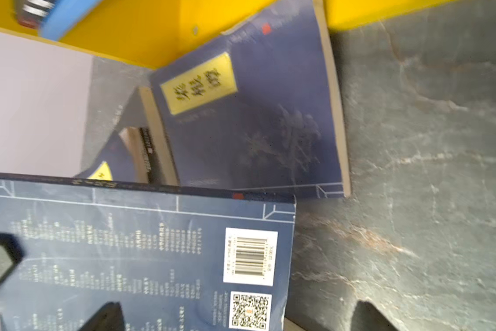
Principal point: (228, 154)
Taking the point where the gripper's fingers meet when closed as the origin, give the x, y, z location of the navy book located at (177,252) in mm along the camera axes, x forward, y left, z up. (78, 33, -5)
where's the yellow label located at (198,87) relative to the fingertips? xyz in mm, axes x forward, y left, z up (179, 34, 105)
